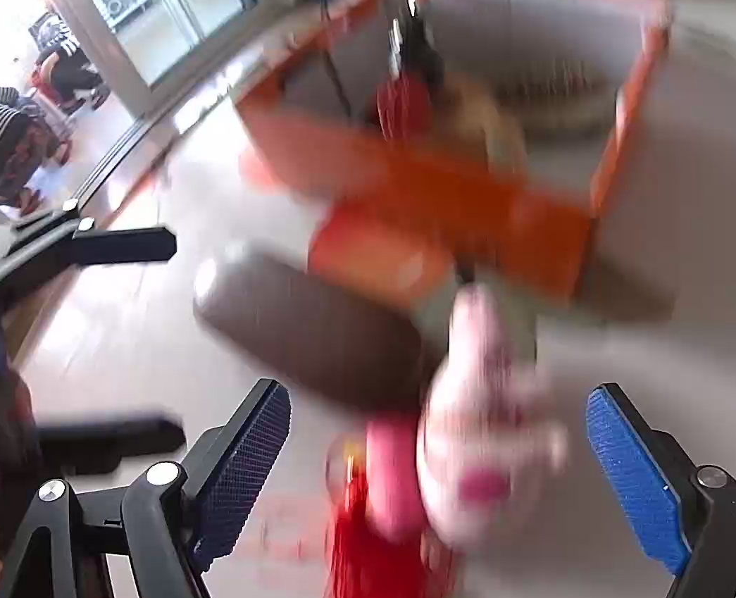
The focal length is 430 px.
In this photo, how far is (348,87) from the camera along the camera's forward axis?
0.337 meters

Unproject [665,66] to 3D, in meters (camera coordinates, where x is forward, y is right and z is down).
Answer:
(0.251, 0.232, -0.185)

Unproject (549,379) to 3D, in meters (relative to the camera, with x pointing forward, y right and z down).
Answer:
(0.184, 0.082, 0.038)

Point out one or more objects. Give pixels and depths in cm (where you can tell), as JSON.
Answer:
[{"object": "toy gun", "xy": [405, 84]}, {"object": "orange box", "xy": [468, 206], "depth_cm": 19.3}, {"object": "brown cylinder", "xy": [319, 332]}, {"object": "spiky hedgehog toy", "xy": [560, 100], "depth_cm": 25.2}, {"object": "red tassel", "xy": [368, 571], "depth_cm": 17.0}, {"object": "brown plush", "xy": [490, 121]}]

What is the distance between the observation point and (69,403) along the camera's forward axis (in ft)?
0.903

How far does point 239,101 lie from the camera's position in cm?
26.1

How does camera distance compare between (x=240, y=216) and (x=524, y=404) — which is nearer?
(x=524, y=404)

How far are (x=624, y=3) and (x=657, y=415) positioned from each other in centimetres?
24.0

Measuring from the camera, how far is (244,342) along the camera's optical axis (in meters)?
0.237

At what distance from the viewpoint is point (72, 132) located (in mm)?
1811

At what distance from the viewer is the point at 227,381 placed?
238 millimetres

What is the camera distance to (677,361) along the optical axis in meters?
0.165

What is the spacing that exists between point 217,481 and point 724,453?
199 millimetres

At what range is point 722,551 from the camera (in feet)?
0.138

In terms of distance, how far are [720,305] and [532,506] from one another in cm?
13.7

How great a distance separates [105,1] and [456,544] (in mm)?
1976

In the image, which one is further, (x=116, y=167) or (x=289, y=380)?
(x=116, y=167)

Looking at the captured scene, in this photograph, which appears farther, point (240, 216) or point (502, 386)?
point (240, 216)
